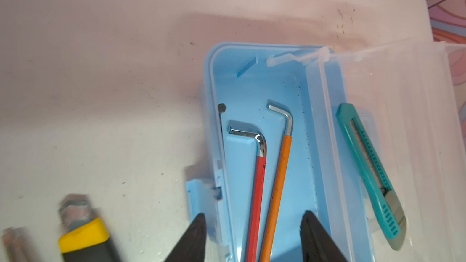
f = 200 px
Counting everything to the gripper's right as seen by the camera, is the yellow-black utility knife at (86, 245) one of the things counted?
no
Holding the teal utility knife at (369, 172) still, which way must the gripper be shifted, right or left as the camera sees it, to end up at the teal utility knife at (369, 172)?
right
Rotating the picture 90 degrees counterclockwise, which would sit farther left, the yellow-black utility knife at (86, 245) or the teal utility knife at (369, 172)?
the teal utility knife
To drag the teal utility knife at (369, 172) away from the yellow-black utility knife at (86, 245), should I pull it rightward in the picture?
yes
If pixel rows were numbered from the bottom of the photo upward, which of the yellow-black utility knife at (86, 245) or the teal utility knife at (369, 172) would sit on a higher-numbered row?
the teal utility knife
